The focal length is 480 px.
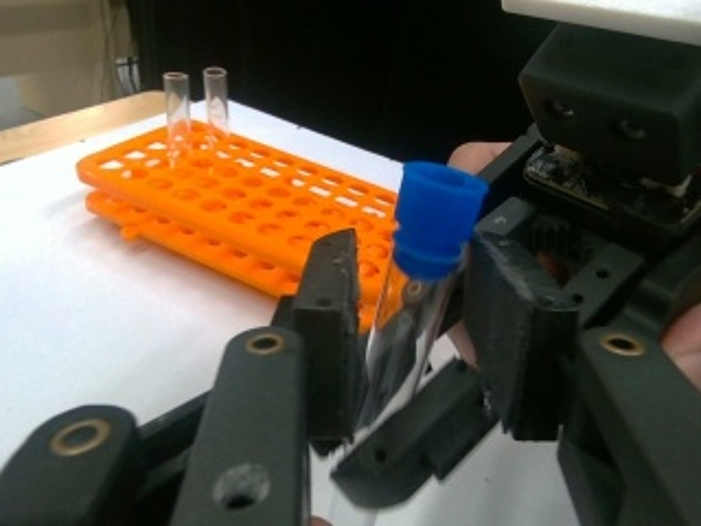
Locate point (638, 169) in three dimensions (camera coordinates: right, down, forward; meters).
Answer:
(0.078, -0.025, 0.126)

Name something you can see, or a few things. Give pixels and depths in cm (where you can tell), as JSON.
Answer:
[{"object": "blue cap", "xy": [437, 218], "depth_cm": 8.5}, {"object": "clear tube", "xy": [399, 338]}]

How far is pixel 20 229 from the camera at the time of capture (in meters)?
0.344

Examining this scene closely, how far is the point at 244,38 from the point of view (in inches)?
50.25

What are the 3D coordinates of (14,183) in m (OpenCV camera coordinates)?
(-0.271, -0.065, 0.388)

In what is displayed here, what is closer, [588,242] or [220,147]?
[588,242]

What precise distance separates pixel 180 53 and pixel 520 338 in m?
1.514

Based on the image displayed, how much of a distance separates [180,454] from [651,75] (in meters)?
0.125

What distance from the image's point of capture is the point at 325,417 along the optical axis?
0.257 ft

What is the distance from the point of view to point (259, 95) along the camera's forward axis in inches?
52.67

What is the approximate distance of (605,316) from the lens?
0.114 meters

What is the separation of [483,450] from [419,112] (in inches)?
38.35

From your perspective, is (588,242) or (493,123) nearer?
(588,242)

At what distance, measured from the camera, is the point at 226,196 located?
337 millimetres

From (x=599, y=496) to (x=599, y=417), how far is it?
0.036ft

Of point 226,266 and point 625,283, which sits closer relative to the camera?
point 625,283

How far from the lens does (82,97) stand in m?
1.723

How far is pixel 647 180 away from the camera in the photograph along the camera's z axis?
13.0 cm
